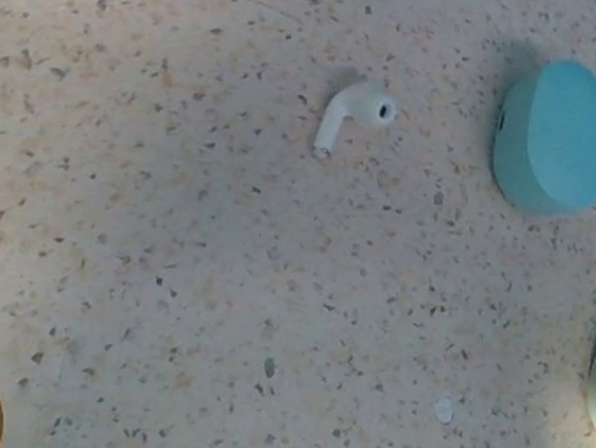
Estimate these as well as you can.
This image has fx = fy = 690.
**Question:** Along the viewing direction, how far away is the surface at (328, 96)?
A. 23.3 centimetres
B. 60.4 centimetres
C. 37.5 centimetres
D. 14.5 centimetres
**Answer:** A

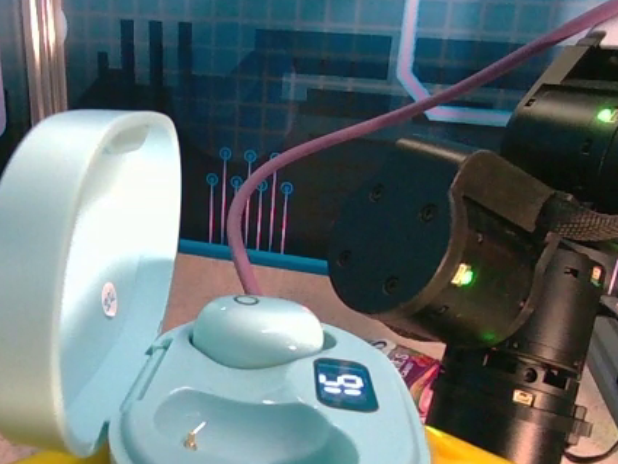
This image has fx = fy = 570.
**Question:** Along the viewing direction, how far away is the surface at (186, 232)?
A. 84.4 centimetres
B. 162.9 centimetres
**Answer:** A

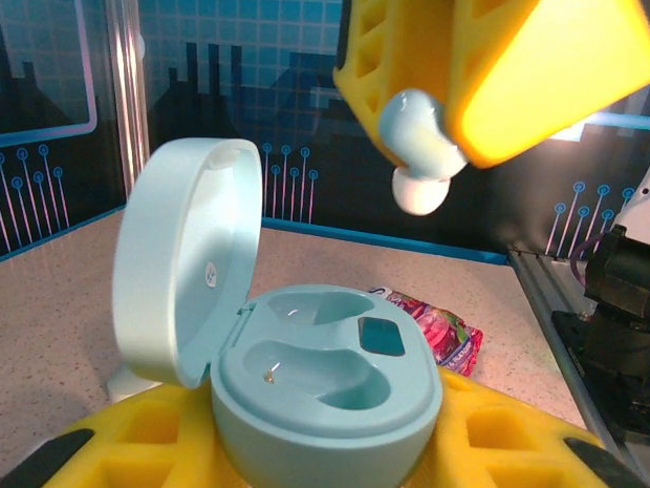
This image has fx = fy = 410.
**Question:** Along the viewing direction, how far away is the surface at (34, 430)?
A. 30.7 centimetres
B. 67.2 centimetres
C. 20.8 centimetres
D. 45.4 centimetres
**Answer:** A

